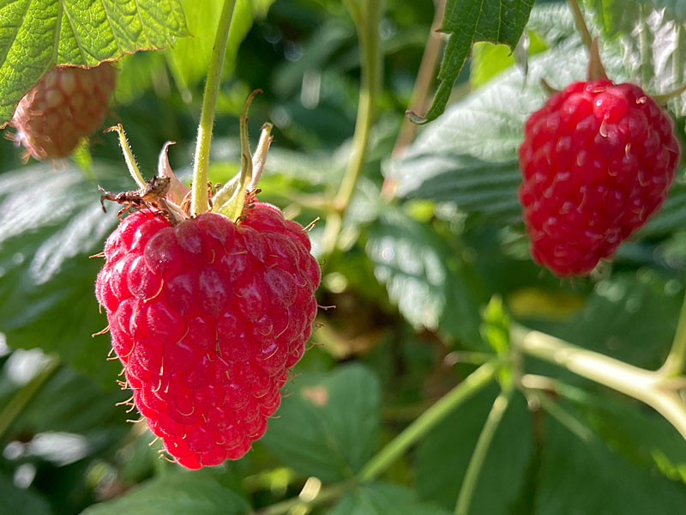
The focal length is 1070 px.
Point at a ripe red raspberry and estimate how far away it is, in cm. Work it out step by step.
Pixel: (208, 324)
Opposite edges: (201, 465), (213, 213)
Apparent size = sqrt((213 - 201)^2 + (465 - 213)^2) = 252 px
Physical size ≈ 2.3 cm
Depth = focal length * physical size / apparent size = 1070 * 2.3 / 252 = 9.8 cm
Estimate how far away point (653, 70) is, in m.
0.113
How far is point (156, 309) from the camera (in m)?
0.097
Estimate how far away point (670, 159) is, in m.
0.112
